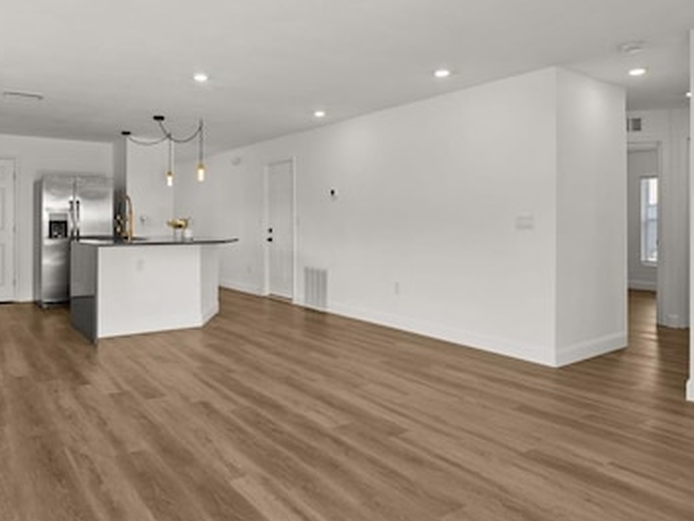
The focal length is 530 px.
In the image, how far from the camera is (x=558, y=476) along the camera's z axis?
2947 millimetres

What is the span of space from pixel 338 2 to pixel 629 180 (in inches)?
334

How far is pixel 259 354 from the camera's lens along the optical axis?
5.15 metres

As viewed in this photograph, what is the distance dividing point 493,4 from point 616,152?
2.93 m

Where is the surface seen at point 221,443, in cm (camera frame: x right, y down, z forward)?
(-74, 104, 312)

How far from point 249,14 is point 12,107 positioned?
4.12 m

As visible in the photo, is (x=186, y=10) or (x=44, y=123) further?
(x=44, y=123)

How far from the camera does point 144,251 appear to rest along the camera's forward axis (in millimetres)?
5782

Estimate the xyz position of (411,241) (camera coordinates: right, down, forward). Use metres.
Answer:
(0.70, -0.24, 6.25)

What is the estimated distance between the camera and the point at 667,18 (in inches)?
146

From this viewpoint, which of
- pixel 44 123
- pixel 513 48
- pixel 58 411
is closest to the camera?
pixel 58 411

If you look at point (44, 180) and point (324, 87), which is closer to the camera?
point (324, 87)

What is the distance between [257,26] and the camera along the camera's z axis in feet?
11.7

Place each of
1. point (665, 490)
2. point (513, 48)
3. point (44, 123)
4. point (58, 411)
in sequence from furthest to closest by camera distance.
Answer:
point (44, 123) → point (513, 48) → point (58, 411) → point (665, 490)

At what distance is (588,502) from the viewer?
8.89 feet

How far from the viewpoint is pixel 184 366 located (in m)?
4.65

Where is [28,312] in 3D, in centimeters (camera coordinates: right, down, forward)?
(-444, 72, 705)

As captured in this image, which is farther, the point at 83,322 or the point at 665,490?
the point at 83,322

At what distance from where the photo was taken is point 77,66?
14.1 feet

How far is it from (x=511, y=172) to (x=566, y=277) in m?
1.07

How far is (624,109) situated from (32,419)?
6.00m

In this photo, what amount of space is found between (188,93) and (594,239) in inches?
170

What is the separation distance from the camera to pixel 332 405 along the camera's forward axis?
12.6ft
